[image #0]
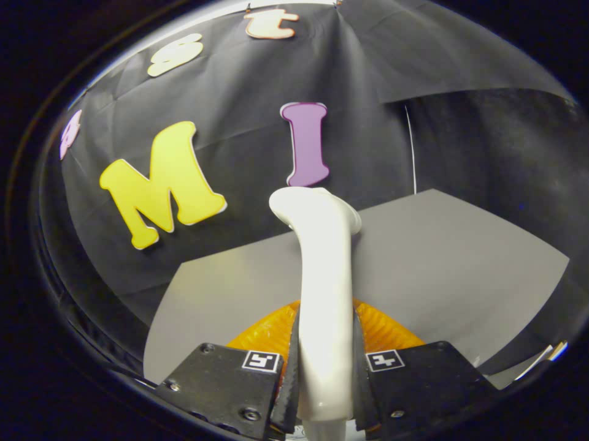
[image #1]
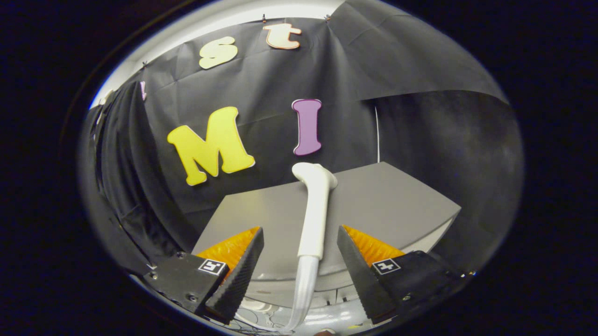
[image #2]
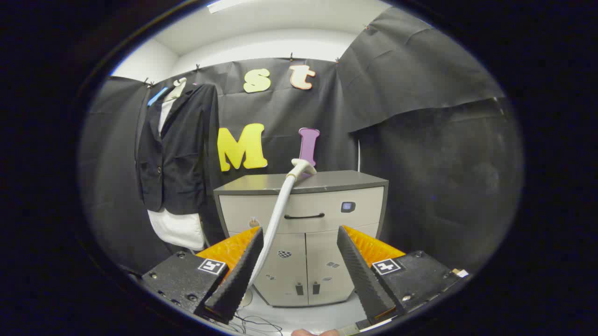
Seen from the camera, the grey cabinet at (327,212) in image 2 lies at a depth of 16.0 inches.
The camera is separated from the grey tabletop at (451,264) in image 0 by 5.8 inches.
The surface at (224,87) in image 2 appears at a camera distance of 31.4 inches.
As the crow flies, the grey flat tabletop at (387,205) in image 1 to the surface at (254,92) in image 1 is 25.4 inches.
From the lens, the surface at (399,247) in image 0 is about 8.1 inches away.
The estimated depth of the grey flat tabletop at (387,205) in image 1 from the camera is 9.7 inches.
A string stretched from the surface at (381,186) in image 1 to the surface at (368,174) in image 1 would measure 3.2 inches.
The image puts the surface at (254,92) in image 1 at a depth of 20.7 inches.
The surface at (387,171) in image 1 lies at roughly 15.1 inches from the camera.
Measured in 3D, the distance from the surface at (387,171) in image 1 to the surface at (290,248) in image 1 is 13.6 inches.
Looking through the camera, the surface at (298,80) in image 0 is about 17.0 inches away.
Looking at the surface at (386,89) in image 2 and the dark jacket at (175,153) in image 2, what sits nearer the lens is the dark jacket at (175,153) in image 2.
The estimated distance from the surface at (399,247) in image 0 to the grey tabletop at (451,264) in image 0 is 2.7 inches.
